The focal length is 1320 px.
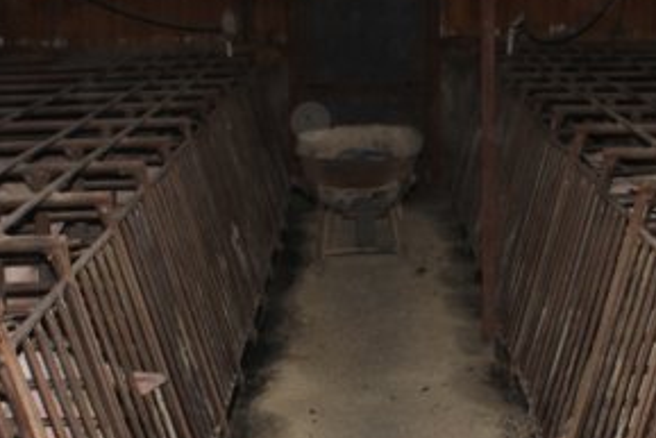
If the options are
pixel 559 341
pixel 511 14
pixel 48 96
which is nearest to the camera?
pixel 559 341

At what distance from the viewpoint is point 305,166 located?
1079 cm

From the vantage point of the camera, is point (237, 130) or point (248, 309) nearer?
point (248, 309)

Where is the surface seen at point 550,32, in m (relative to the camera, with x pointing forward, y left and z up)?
(14.22, -2.41, 2.02)

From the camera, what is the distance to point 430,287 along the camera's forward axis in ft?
32.5

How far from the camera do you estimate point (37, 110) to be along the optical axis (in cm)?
909

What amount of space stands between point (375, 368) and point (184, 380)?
7.60ft

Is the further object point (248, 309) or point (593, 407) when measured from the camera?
point (248, 309)

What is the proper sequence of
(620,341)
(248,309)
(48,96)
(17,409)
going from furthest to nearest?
(48,96) > (248,309) > (620,341) > (17,409)

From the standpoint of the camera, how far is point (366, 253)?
11031 mm

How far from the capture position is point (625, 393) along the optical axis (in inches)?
196

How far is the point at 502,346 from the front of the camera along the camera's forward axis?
26.1ft

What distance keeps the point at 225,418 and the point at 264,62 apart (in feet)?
25.7

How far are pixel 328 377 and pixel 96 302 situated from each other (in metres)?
3.29

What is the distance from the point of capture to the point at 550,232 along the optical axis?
23.0 ft

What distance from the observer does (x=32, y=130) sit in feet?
28.8

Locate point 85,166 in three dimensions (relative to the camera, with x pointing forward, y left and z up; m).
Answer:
(6.23, 1.12, 0.24)

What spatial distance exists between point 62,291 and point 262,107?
26.8ft

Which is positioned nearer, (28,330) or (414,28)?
(28,330)

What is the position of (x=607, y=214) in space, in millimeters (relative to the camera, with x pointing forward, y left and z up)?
(5741, -1230, 21)

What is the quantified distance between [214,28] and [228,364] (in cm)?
782

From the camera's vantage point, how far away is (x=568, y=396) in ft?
19.5

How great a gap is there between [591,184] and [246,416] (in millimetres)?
2367
